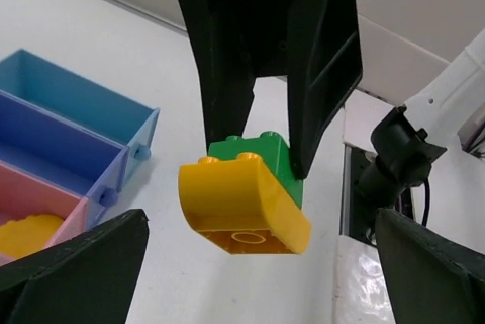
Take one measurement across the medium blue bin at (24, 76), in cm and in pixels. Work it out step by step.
True size ~ 18.1 cm
Opposite edges: (11, 55), (150, 151)
Size in pixels = sqrt((150 - 11)**2 + (151 - 55)**2) = 169 px
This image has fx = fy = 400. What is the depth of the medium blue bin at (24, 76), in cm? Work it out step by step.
Distance = focal length * true size / size in pixels = 400 * 18.1 / 169 = 42.8 cm
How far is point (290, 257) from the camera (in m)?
0.48
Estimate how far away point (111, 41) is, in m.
0.63
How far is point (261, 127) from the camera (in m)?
0.63
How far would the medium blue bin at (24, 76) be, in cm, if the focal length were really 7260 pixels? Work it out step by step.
Distance = focal length * true size / size in pixels = 7260 * 18.1 / 169 = 777.6 cm
